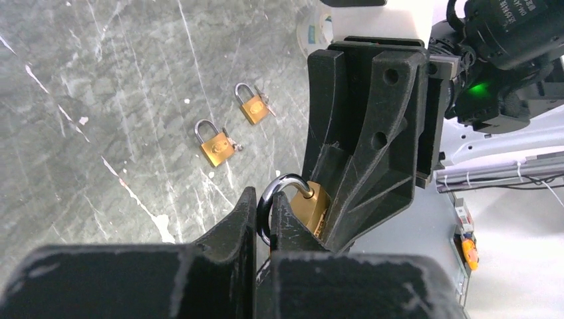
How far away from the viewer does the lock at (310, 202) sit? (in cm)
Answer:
Roughly 15.9 cm.
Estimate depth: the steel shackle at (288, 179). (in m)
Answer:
It's roughly 0.146 m from the lens.
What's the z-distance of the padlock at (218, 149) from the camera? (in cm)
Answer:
Depth: 35.2 cm.
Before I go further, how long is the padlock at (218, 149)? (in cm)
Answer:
I'd put the padlock at (218, 149) at 5.8 cm.
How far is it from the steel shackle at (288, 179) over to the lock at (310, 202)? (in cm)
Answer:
Around 2.2 cm.
